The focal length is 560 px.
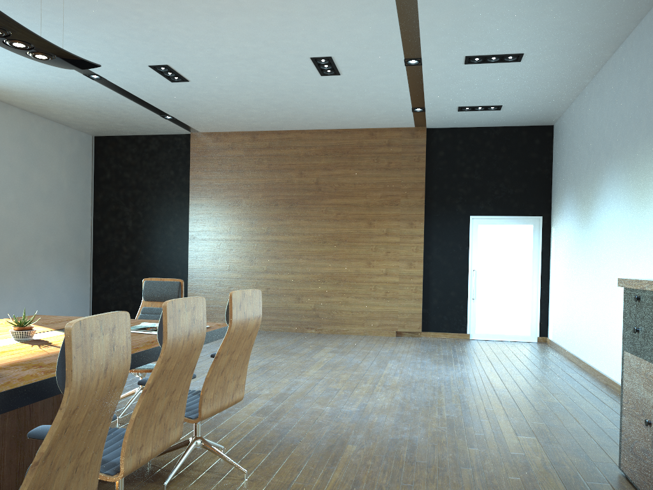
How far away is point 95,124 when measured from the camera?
10.3 meters

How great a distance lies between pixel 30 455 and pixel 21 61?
5.74 m

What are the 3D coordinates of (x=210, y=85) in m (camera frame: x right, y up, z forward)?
(-1.62, 2.57, 7.85)

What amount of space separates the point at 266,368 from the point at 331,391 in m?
1.38

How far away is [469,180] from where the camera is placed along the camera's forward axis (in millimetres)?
9887

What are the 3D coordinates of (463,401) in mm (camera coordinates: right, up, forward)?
(1306, -1240, 5370)

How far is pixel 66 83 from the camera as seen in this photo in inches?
310

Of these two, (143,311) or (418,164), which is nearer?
(143,311)

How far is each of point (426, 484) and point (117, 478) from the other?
5.96 feet

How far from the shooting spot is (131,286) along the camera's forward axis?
36.5ft

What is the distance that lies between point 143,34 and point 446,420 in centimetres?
502

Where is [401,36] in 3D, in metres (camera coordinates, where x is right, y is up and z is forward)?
(0.80, 2.50, 6.01)

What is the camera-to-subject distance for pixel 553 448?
4.04 meters

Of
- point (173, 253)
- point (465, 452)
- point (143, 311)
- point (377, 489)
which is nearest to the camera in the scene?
point (377, 489)

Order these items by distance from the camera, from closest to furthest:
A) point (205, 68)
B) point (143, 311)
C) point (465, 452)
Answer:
point (465, 452), point (143, 311), point (205, 68)

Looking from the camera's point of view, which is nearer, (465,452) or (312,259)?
(465,452)

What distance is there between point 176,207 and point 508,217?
20.3ft

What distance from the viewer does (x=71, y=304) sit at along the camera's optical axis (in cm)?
1071

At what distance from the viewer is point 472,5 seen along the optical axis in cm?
526

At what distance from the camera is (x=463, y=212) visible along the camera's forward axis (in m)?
9.91

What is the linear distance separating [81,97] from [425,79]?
5152 mm

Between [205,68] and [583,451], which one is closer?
[583,451]

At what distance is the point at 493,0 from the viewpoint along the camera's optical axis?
516 centimetres
